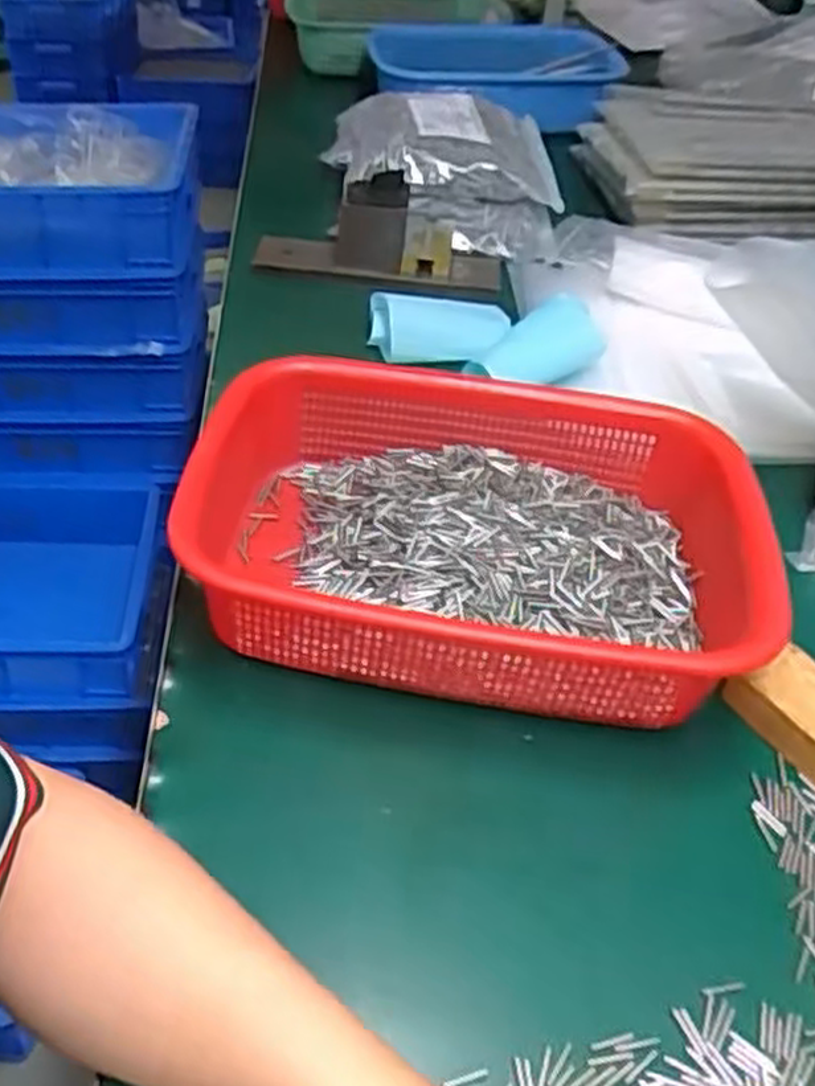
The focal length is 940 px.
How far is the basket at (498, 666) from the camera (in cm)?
50.6
